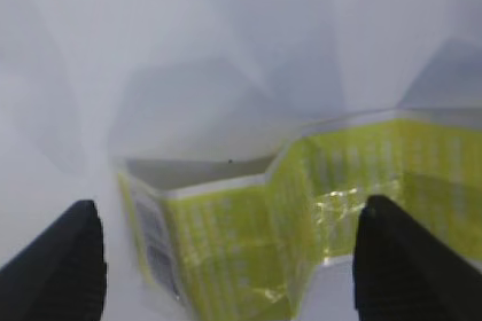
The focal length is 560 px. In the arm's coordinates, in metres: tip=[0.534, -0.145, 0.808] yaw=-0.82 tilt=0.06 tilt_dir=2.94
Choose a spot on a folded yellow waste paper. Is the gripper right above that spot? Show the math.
Folded yellow waste paper: pixel (343, 210)
Spot straight below the gripper: (225, 214)
Offset right in the image ≈ 0.028 m
Offset up in the image ≈ -0.007 m
Image right, in the arm's axes = (cos(yaw), sin(yaw)) = (cos(-0.82), sin(-0.82)) = (0.682, -0.731)
Image up, in the arm's axes = (-sin(yaw), cos(yaw)) = (0.731, 0.682)
Move = offset right × image right + offset up × image up = 0.028 × (0.682, -0.731) + (-0.007) × (0.731, 0.682) = (0.014, -0.025) m
Target = tip + move = (0.534, -0.145) + (0.014, -0.025) = (0.548, -0.170) m
Length of the move = √(0.014² + (-0.025)²) = 0.029 m
Lined up (within 0.02 m)? 0.029 ≥ 0.02, so no
